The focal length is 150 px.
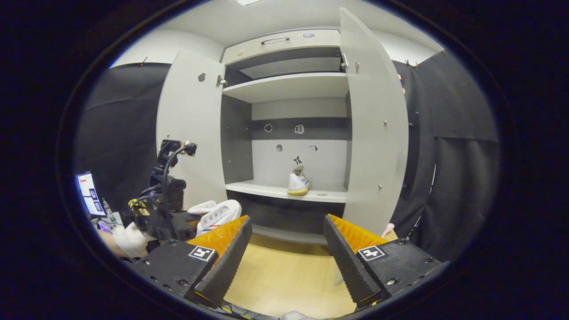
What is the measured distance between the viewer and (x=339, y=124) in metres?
0.60

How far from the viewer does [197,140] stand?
0.39 m

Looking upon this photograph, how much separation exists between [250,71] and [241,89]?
0.21 m

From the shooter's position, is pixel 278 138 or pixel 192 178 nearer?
pixel 192 178

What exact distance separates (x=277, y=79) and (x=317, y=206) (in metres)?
0.68

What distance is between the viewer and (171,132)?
11.41 inches

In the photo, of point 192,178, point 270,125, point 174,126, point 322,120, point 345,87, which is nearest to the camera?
point 174,126

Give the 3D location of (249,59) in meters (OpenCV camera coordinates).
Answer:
(-0.146, -0.481, 0.413)

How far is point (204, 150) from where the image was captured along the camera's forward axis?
425 millimetres

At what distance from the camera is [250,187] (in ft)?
1.78

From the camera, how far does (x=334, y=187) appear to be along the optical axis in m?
0.64

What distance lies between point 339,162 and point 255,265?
2.110 feet

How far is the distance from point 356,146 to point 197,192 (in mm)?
502

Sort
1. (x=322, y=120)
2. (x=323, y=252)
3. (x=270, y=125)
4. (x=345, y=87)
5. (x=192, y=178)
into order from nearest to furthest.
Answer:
(x=192, y=178) → (x=345, y=87) → (x=323, y=252) → (x=322, y=120) → (x=270, y=125)

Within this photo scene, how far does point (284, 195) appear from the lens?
46.8 cm

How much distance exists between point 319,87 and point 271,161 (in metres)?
0.47

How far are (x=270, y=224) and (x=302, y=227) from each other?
0.14 metres

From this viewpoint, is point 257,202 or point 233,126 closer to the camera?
point 233,126

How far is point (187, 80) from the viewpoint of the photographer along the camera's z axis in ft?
0.95

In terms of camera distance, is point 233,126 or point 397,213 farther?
point 397,213

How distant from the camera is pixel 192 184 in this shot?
1.232 ft

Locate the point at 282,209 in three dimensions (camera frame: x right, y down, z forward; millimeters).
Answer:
(-16, 274, 716)

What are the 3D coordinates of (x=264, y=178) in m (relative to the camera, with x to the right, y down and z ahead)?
(-0.118, 0.098, 0.779)
